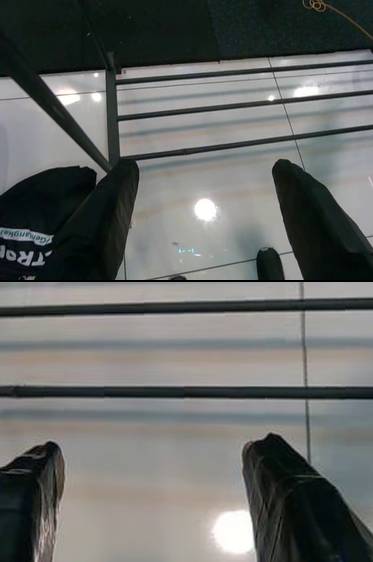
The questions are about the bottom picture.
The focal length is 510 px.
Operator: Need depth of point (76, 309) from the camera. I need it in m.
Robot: Roughly 0.630 metres
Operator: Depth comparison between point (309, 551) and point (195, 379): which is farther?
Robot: Point (195, 379)
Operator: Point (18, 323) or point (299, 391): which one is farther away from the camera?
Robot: Point (18, 323)
